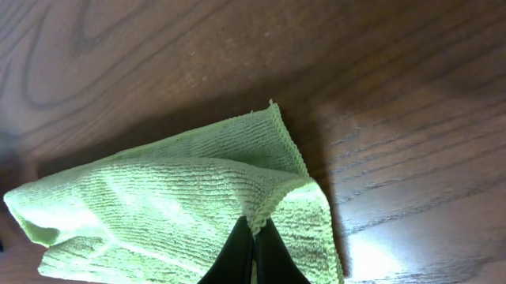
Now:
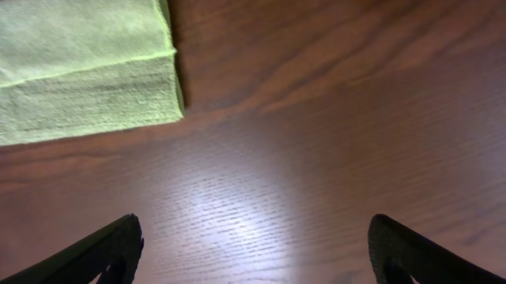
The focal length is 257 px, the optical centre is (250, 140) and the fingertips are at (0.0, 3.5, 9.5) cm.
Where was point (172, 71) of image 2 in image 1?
[330, 238]
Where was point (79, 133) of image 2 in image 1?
out of view
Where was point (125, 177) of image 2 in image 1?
out of view
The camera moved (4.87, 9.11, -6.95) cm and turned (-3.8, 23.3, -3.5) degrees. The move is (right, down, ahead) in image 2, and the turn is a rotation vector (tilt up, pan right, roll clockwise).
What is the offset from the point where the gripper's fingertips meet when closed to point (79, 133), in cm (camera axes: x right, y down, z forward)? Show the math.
Same point in image 1: out of view, so can't triangulate
Depth by eye: about 23.9 cm
Right of the camera: about -16.1 cm
Down from the camera: about -0.7 cm
Offset = (right, down, depth) - fingertips = (-16.1, -0.7, 23.9) - (0.0, 3.5, 9.5) = (-16.1, -4.2, 14.4) cm
Would closing now pinch that exact spot? no
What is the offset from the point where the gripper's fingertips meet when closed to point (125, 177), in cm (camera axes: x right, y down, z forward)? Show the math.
Same point in image 1: out of view, so can't triangulate
Depth by eye: about 24.9 cm
Right of the camera = (x - centre x) * depth / focal length = (125 - 250) * 24.9 / 257 = -12.1 cm
Down from the camera = (y - centre y) * depth / focal length = (177 - 140) * 24.9 / 257 = 3.6 cm
Offset = (right, down, depth) - fingertips = (-12.1, 3.6, 24.9) - (0.0, 3.5, 9.5) = (-12.1, 0.1, 15.4) cm
Would closing now pinch that exact spot? no
